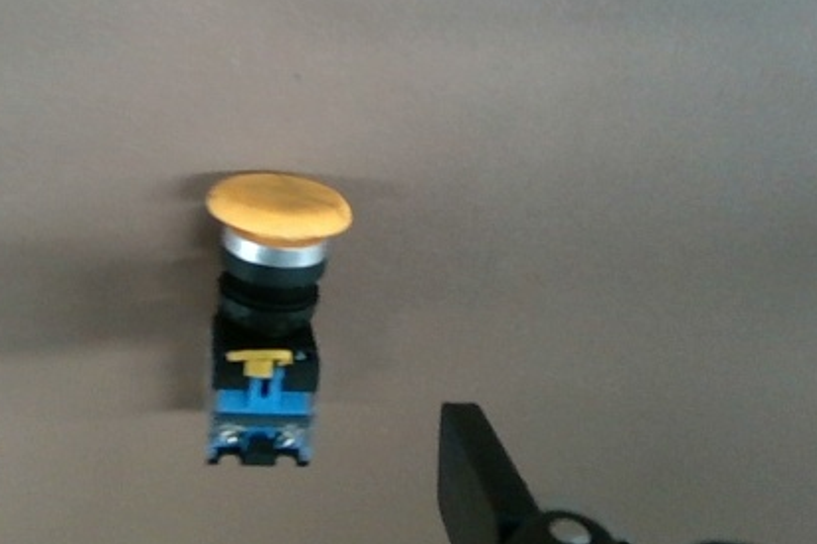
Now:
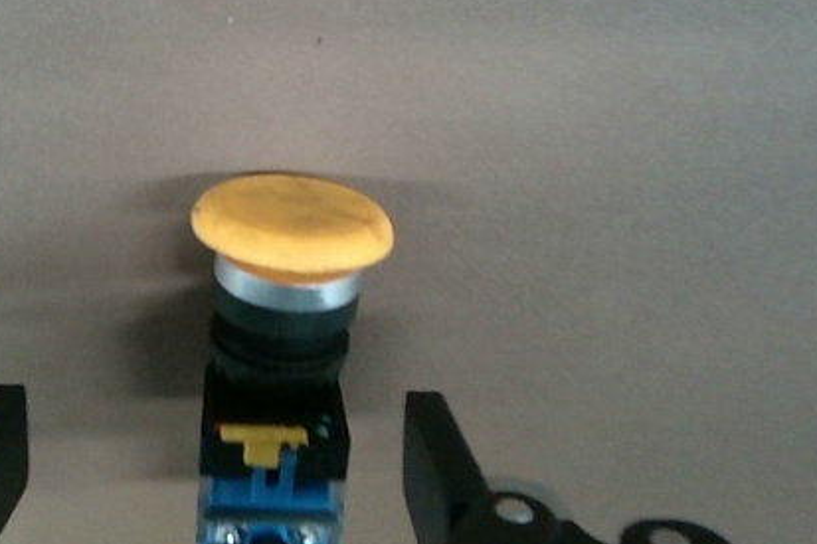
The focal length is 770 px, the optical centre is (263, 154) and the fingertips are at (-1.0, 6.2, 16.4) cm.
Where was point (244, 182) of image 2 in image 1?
[242, 178]
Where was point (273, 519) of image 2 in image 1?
[265, 423]
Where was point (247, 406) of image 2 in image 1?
[247, 338]
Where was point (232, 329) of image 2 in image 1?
[236, 281]
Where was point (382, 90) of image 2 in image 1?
[345, 112]
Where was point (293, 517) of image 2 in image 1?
[279, 421]
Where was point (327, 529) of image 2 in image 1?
[303, 430]
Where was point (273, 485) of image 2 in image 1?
[265, 396]
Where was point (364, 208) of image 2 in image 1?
[331, 196]
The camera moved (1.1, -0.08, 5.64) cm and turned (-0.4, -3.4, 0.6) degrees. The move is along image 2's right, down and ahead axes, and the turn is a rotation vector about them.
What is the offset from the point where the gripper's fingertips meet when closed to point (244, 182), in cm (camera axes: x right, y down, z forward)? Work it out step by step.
Same point in image 1: (242, 178)
Lens distortion: small
Without the rotation = (242, 178) rotated by (0.4, 3.4, -0.6) degrees = (288, 173)
Shift in x = 288 - 244 = 44 px
Pixels from centre = 288 - 263 = 25 px
Depth = (focal length * move right - pixels from centre * move ahead) / shift = (770 * 1.1 - 25 * 5.64) / 44 = (847 - 141) / 44 = 706 / 44 = 16.0 cm
Right of the camera = (x - centre x) * depth / focal length = (244 - 263) * 16.0 / 770 = -0.4 cm
Down from the camera = (y - centre y) * depth / focal length = (182 - 154) * 16.0 / 770 = 0.6 cm
From the fingertips = (right, down, depth) - fingertips = (-0.4, 0.6, 16.0) - (-1.0, 6.2, 16.4) = (0.6, -5.6, -0.4) cm
Is that point where the fingertips would close? no
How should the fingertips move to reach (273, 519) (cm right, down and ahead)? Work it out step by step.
Same point in image 1: (265, 423)
Lens distortion: small
Without the rotation = (265, 423) rotated by (0.4, 3.4, -0.6) degrees = (313, 417)
Shift in y = 417 - 519 = -102 px
Pixels from centre = 417 - 154 = 263 px
Depth = (focal length * move down - pixels from centre * move ahead) / shift = (770 * (-0.08) - 263 * 5.64) / (-102) = (-61.6 - 1483.32) / (-102) = -1544.92 / (-102) = 15.1 cm
Right of the camera = (x - centre x) * depth / focal length = (273 - 263) * 15.1 / 770 = 0.2 cm
Down from the camera = (y - centre y) * depth / focal length = (519 - 154) * 15.1 / 770 = 7.2 cm
From the fingertips = (right, down, depth) - fingertips = (0.2, 7.2, 15.1) - (-1.0, 6.2, 16.4) = (1.2, 1.0, -1.3) cm
Is that point where the fingertips would close? yes
